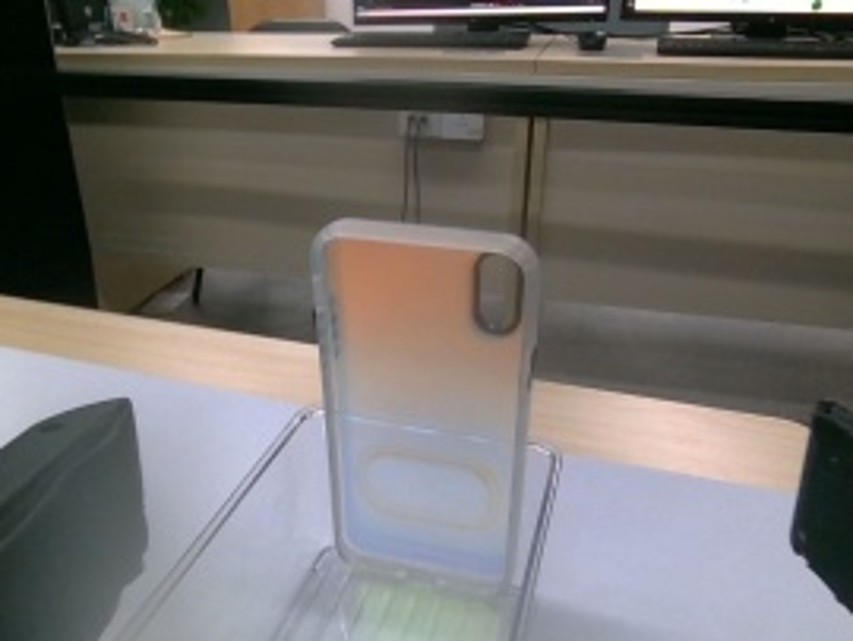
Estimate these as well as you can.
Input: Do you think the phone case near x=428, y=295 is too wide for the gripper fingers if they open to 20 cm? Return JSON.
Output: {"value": false}
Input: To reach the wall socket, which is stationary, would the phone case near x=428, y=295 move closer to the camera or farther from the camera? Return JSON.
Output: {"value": "farther"}
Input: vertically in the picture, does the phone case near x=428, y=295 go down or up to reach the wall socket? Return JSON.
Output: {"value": "up"}
